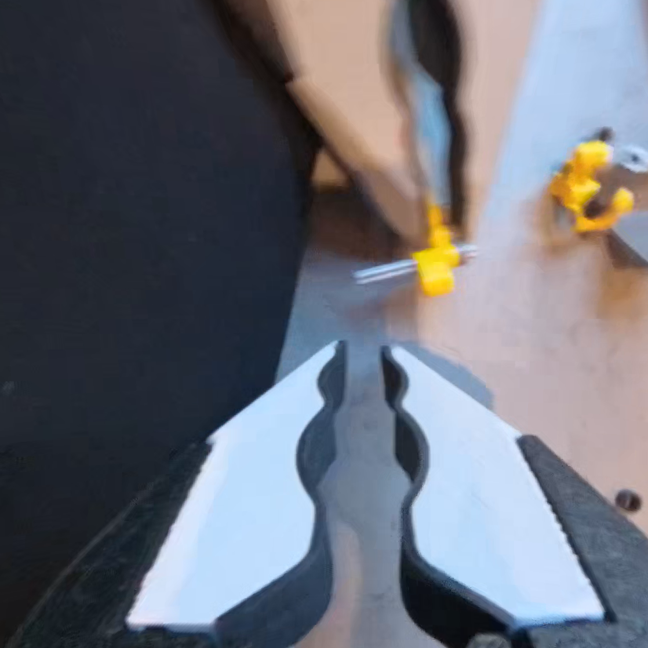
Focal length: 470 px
- viewer distance to the spot at pixel [342, 577] (mm): 152
- viewer distance to the yellow beam at [436, 225] (mm): 151
- viewer distance to the spot at pixel [559, 489] (mm): 77
- viewer distance to the spot at pixel [171, 418] (mm): 136
- viewer distance to the spot at pixel [351, 329] (mm): 164
- viewer distance to the spot at pixel [279, 614] (mm): 63
- the spot at pixel [355, 144] depth (mm): 130
- depth to the spot at pixel [251, 290] (mm): 154
